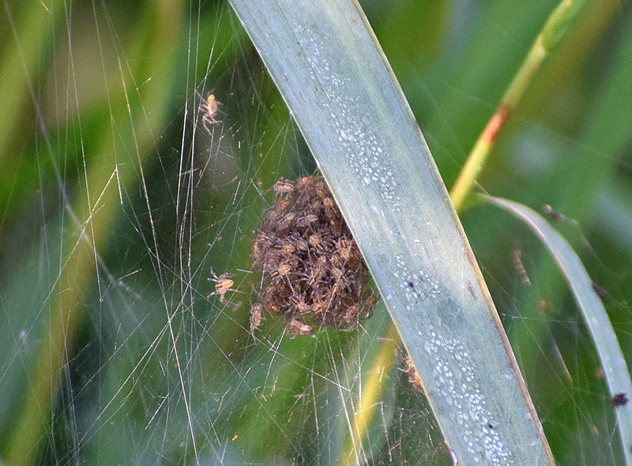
Q1. Say the depth of the cluster of spiderlings.
A1. About 4.6 centimeters from the camera.

Q2. How much length does the cluster of spiderlings have?
A2. About 1.6 centimeters, I think.

Q3. Now find how far the baby spider located at (209, 111) is from the cluster of spiderlings located at (309, 261).
A3. About 2.0 centimeters.

